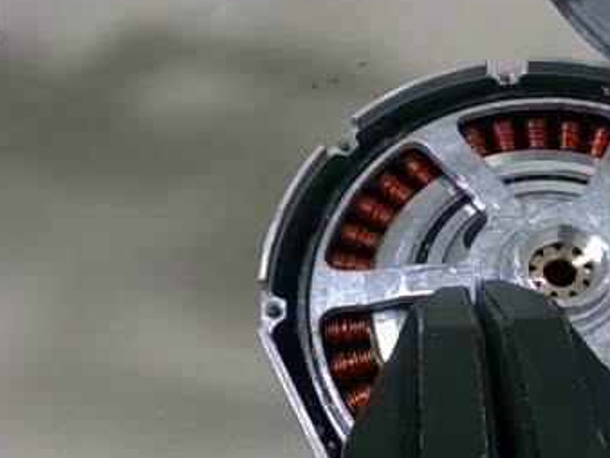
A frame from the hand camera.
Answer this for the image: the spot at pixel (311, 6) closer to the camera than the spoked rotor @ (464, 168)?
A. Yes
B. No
B
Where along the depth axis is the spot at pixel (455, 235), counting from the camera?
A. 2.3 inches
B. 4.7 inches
B
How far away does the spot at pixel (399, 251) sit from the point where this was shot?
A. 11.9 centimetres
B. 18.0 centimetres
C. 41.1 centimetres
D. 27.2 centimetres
A
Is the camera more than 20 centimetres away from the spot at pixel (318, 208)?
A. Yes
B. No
B
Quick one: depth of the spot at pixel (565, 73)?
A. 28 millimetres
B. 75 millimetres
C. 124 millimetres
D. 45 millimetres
C
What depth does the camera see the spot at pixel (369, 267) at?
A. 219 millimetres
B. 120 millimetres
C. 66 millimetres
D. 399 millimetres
B
